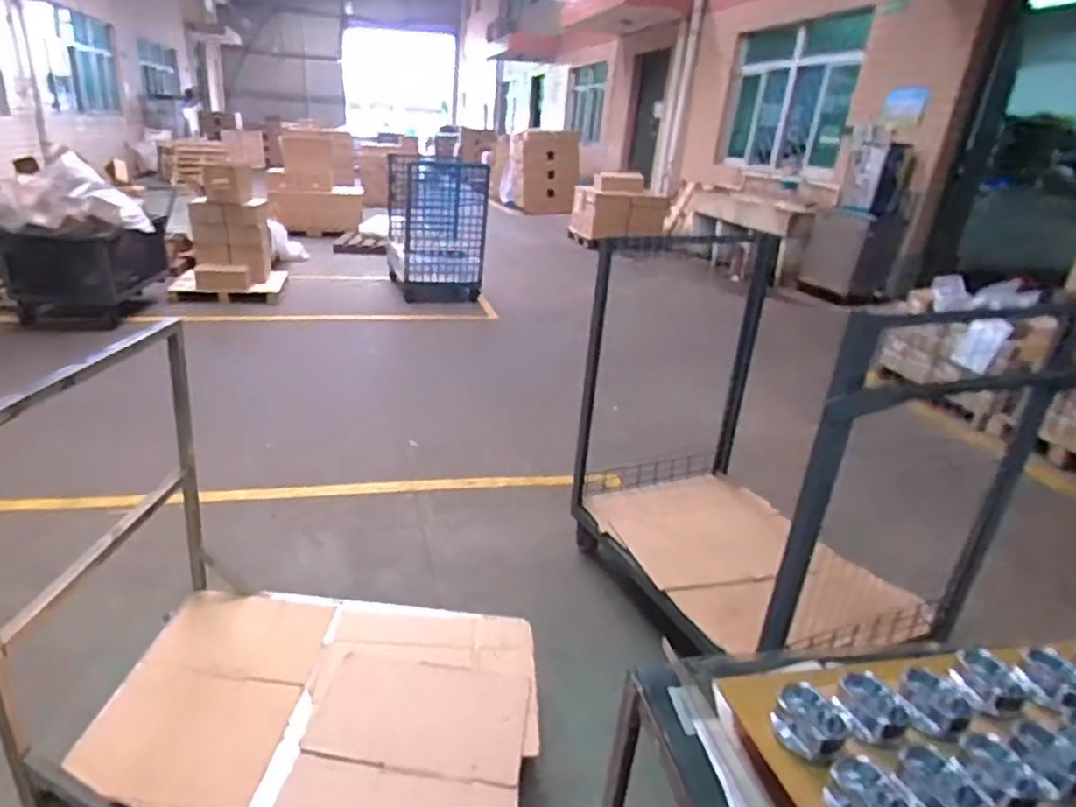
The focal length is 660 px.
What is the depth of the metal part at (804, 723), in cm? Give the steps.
Edges: (776, 697), (841, 747)
Physical span ≈ 9.1 cm
Span in the image = √((841 − 776)² + (747 − 697)²) = 82 px
Depth = focal length × physical span / span in the image = 660 × 9.1 / 82 = 73.2 cm
